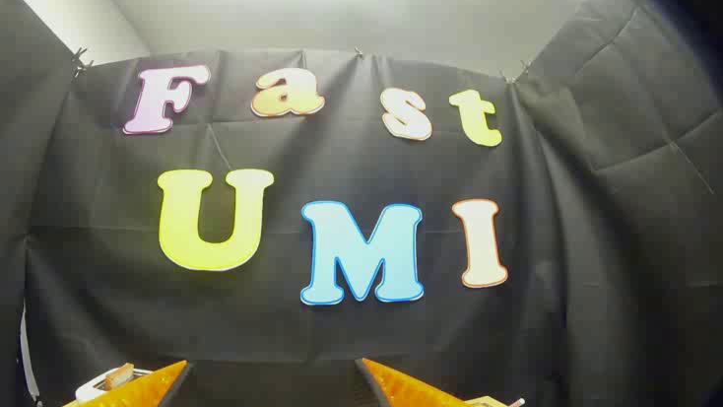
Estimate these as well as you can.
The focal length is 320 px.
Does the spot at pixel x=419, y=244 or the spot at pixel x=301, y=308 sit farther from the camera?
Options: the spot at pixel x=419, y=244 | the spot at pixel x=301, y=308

the spot at pixel x=419, y=244

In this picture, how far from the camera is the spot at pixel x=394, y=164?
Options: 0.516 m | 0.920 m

0.920 m

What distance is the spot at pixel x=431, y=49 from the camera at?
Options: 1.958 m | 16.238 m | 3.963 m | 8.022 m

1.958 m

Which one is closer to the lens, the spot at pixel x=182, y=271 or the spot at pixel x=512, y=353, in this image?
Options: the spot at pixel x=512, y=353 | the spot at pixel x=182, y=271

the spot at pixel x=182, y=271

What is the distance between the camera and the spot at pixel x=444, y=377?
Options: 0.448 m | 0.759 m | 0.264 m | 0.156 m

0.759 m

